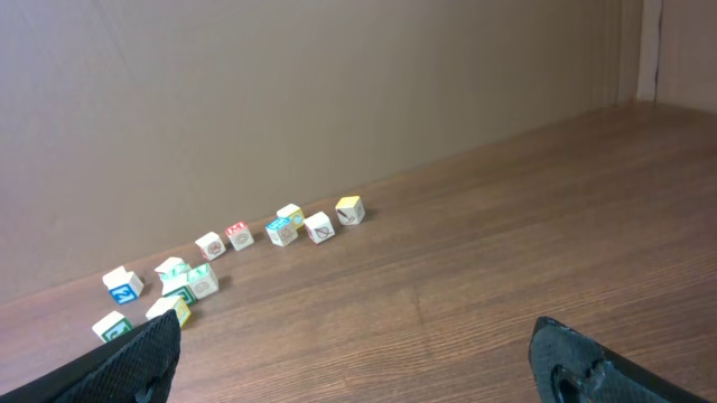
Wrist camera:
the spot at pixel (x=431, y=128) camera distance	61.0 cm
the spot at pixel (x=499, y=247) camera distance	38.9 cm
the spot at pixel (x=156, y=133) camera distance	56.8 cm
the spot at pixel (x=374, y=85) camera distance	57.1 cm
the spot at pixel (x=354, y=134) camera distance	60.1 cm
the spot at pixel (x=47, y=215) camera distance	60.6 cm
